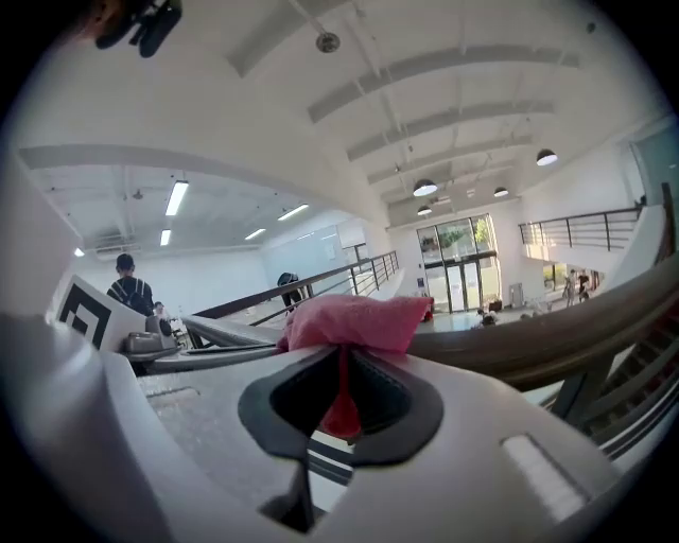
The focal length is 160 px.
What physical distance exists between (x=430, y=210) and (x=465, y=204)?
142.4 cm

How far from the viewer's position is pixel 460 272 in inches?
235.47

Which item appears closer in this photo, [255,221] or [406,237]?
[255,221]

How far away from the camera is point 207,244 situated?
4649mm

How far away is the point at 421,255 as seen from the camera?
6.546 m

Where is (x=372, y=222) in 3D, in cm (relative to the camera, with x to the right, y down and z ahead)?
(89.6, -142.0, 479.9)

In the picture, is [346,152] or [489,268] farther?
[489,268]

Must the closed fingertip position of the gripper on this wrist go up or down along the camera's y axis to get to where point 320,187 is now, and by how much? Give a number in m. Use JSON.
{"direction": "up", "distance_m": 1.238}

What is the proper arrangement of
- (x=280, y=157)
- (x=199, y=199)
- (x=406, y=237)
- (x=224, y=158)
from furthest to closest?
(x=406, y=237) → (x=199, y=199) → (x=280, y=157) → (x=224, y=158)

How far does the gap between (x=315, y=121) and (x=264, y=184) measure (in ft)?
6.014

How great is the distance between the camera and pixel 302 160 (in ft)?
6.244

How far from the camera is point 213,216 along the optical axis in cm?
431.6

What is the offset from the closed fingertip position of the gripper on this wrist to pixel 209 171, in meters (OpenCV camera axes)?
(-1.082, -0.842, 0.858)

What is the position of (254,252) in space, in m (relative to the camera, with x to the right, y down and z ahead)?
(-3.960, -0.684, 6.577)

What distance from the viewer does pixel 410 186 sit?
529.2cm

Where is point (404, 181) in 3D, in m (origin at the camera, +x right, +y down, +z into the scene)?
(2.081, -2.955, 4.927)

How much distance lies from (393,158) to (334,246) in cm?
311.7

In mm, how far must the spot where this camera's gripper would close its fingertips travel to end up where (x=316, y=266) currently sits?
5443

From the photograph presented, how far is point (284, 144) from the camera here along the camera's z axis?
1.609 m

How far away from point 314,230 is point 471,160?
5.709 m

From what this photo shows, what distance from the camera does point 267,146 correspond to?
137.0 centimetres

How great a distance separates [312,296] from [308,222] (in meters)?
4.372

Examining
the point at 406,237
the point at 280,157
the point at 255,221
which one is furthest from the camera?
the point at 406,237

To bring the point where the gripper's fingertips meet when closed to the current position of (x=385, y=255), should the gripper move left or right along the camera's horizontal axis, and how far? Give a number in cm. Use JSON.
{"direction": "right", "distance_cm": 143.5}

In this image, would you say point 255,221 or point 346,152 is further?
point 255,221

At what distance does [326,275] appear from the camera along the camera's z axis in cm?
216.1

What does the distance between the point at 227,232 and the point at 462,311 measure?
10262 mm
